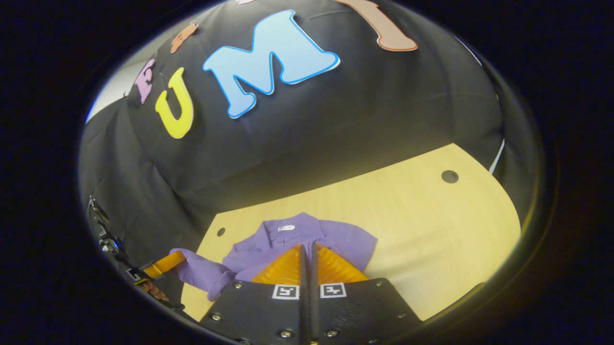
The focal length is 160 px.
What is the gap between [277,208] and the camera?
1.722 feet

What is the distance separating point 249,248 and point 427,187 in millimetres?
528

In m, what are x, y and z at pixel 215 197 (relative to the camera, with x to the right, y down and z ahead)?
(-0.444, 0.114, 0.640)

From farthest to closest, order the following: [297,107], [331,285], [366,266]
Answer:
[297,107] → [366,266] → [331,285]

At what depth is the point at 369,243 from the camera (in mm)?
262

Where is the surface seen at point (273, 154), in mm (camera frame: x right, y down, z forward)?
(-104, -79, 457)

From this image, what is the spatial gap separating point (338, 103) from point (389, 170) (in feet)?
0.881

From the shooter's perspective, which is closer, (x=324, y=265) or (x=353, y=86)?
(x=324, y=265)

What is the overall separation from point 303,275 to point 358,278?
0.037 meters

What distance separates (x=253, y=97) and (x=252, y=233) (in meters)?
0.478

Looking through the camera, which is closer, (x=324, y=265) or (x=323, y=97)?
(x=324, y=265)

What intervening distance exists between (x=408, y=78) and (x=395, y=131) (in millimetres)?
182

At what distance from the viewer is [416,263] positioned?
0.185m

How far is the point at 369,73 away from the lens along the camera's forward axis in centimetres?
26.6

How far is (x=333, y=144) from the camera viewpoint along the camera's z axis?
1.350ft

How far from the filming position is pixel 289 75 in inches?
11.62

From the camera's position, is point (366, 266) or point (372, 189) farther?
point (372, 189)

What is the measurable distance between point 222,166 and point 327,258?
1.804 ft

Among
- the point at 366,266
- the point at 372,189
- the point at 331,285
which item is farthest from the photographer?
the point at 372,189

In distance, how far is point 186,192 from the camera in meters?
0.666

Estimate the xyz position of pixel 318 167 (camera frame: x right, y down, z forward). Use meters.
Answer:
(0.032, -0.031, 0.469)

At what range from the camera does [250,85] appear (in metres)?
0.325

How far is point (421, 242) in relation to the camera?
0.214 meters
